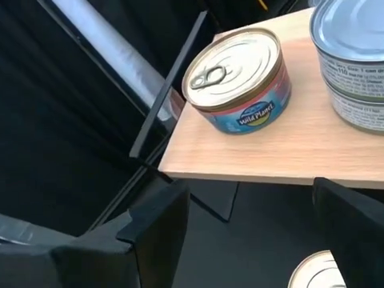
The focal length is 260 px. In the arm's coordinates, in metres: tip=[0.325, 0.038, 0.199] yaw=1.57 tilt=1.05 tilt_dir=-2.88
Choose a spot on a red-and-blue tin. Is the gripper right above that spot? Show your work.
Red-and-blue tin: at (234, 80)
Where the gripper would land: (316, 275)
Error right in the image ≈ -0.014 m
Error up in the image ≈ 0.105 m
Image right, in the arm's axes = (cos(yaw), sin(yaw)) = (cos(1.57), sin(1.57)) = (0.001, 1.000)
Image up, in the arm's axes = (-sin(yaw), cos(yaw)) = (-1.000, 0.001)
Move = error right × image right + error up × image up = -0.014 × (0.001, 1.000) + 0.105 × (-1.000, 0.001) = (-0.105, -0.014) m
New position = tip + move = (0.325, 0.038) + (-0.105, -0.014) = (0.220, 0.024) m
Distance to move = √((-0.105)² + (-0.014)²) = 0.106 m
Lined up (within 0.02 m)? 0.106 ≥ 0.02, so no
